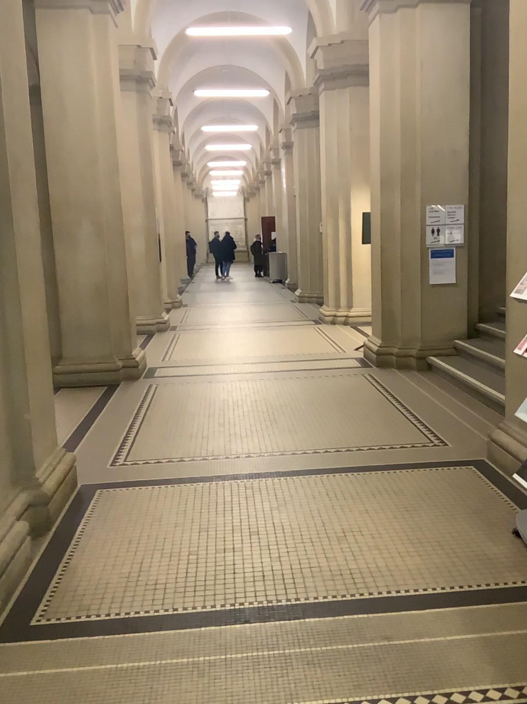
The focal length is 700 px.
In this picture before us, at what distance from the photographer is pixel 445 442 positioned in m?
4.92

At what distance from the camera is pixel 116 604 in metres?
3.01

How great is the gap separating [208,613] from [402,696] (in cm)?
89

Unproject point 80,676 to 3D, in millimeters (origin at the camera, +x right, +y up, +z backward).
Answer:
(-651, -1153, -2540)

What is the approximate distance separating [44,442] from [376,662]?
2319 mm

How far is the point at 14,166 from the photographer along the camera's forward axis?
3667mm

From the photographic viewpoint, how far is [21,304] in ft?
12.2

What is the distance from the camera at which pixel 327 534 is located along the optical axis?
3.62 meters

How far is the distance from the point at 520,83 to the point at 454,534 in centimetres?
266

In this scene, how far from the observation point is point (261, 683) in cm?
245

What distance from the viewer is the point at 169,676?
2.51 m

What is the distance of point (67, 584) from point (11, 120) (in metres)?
2.34

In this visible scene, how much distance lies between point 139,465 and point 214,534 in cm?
128

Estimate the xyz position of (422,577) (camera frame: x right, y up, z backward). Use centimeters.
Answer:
(71, -101, -313)

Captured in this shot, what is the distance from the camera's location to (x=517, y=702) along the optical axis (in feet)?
7.54

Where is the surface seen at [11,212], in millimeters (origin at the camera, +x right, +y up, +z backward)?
(-1320, 731, -3661)

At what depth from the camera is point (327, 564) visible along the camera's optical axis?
10.8ft
